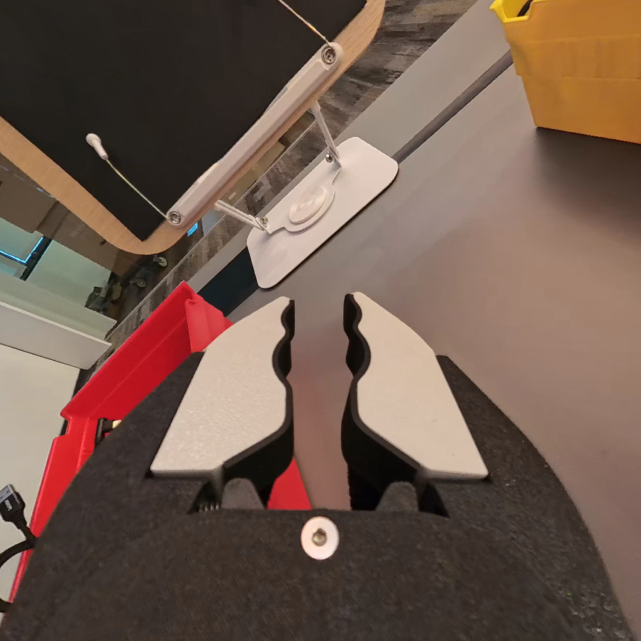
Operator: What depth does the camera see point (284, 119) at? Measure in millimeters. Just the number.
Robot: 272
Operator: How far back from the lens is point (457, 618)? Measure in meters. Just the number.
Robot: 0.042
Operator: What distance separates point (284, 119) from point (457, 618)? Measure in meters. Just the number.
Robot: 0.319
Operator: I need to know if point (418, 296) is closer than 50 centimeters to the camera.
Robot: Yes.
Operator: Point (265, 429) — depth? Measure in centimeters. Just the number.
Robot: 7.1
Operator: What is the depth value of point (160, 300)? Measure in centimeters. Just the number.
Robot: 276.2
